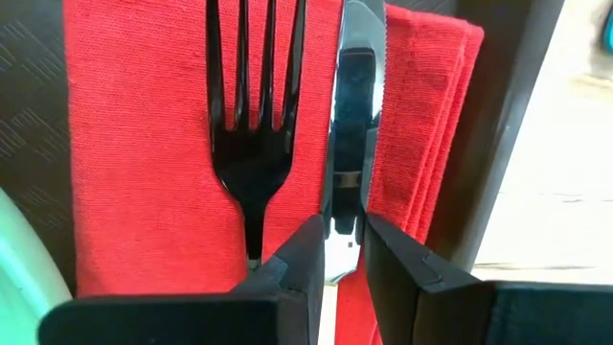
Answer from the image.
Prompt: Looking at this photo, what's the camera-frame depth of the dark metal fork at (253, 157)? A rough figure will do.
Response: About 10 cm.

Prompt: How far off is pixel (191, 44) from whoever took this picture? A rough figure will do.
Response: About 9 cm.

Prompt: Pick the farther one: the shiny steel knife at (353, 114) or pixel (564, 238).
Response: Pixel (564, 238).

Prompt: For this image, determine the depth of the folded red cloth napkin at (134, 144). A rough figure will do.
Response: About 9 cm.

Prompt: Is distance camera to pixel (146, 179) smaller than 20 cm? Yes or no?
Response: Yes.

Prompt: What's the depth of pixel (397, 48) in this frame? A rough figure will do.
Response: About 10 cm.

